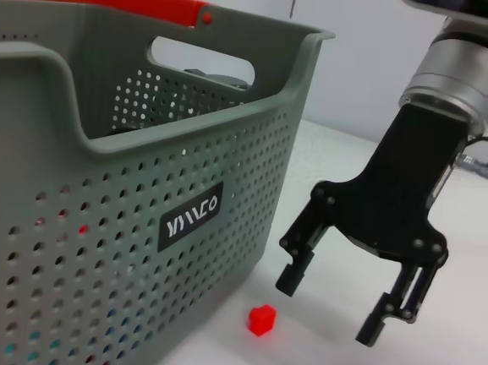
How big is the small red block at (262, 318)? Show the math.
Actual size ≈ 1.8 cm
Endpoints: (262, 306), (262, 334)
Size in pixels = 334 - 306 = 28 px
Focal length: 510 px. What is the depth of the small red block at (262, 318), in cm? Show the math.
Depth = focal length · actual size / size in pixels = 510 · 1.8 / 28 = 32.8 cm
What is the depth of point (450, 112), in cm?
30.2
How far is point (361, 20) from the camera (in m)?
0.838
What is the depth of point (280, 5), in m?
0.836
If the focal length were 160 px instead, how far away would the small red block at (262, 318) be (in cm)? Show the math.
Depth = focal length · actual size / size in pixels = 160 · 1.8 / 28 = 10.3 cm
